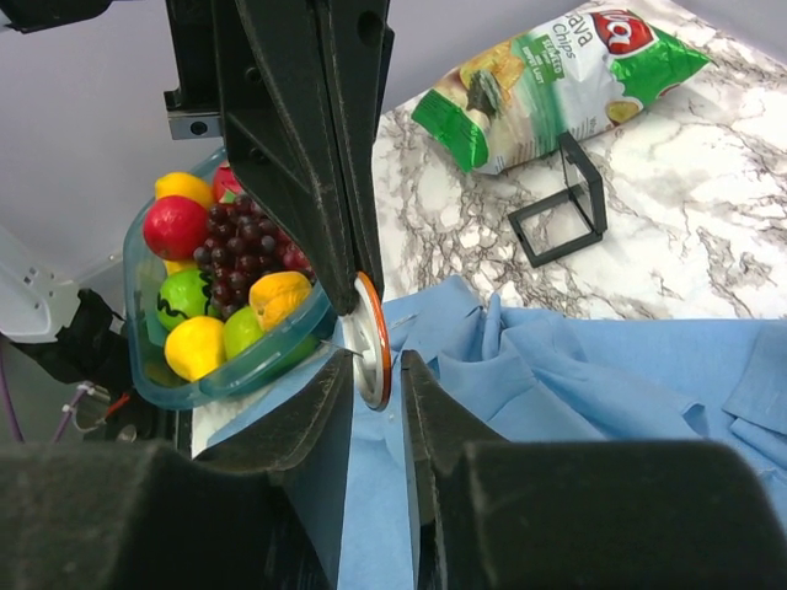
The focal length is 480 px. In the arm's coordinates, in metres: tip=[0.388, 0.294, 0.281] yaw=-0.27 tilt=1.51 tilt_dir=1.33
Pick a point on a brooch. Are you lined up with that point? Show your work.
Brooch: at (371, 338)
Spot straight below the gripper: (377, 361)
Gap right in the image ≈ 0.004 m
Gap up in the image ≈ -0.001 m
Image right, in the arm's axes = (cos(yaw), sin(yaw)) = (cos(-0.27), sin(-0.27)) = (0.964, -0.267)
Image up, in the arm's axes = (-sin(yaw), cos(yaw)) = (0.267, 0.964)
Move = gap right * image right + gap up * image up = 0.004 * (0.964, -0.267) + (-0.001) * (0.267, 0.964) = (0.004, -0.002) m
New position = tip + move = (0.388, 0.294) + (0.004, -0.002) = (0.392, 0.292) m
Length of the move = sqrt(0.004^2 + (-0.002)^2) = 0.004 m
Lined up (within 0.02 m)? 0.004 < 0.02, so yes
